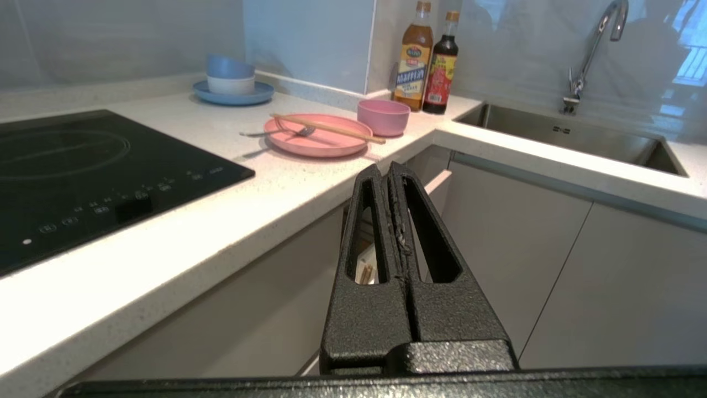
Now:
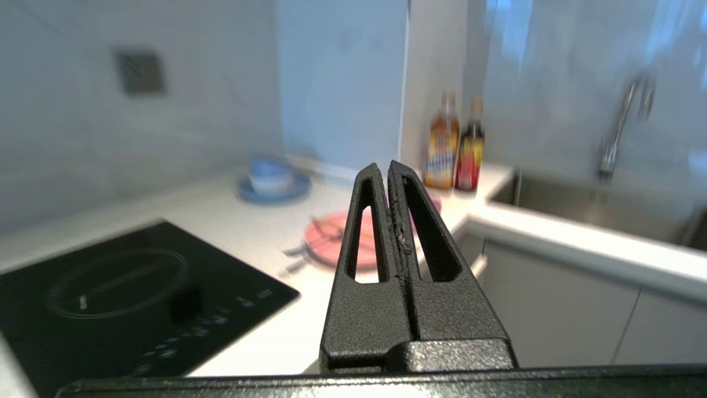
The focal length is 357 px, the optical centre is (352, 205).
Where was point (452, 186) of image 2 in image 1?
[421, 100]
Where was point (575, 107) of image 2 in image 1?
[549, 35]
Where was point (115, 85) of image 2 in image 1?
out of view
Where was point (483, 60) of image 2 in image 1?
out of view
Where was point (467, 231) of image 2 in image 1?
[433, 143]
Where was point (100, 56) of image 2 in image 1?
out of view
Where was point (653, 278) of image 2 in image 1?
[608, 185]
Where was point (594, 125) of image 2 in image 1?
[565, 55]
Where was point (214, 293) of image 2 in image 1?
[159, 168]
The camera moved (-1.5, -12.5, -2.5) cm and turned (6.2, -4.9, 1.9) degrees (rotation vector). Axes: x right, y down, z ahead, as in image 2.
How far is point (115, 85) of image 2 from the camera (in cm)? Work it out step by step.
Match in image 1: out of view, so can't triangulate
Depth by eye ≈ 72.7 cm
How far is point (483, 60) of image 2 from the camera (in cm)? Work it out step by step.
Match in image 1: out of view, so can't triangulate
Depth by eye ≈ 118.1 cm
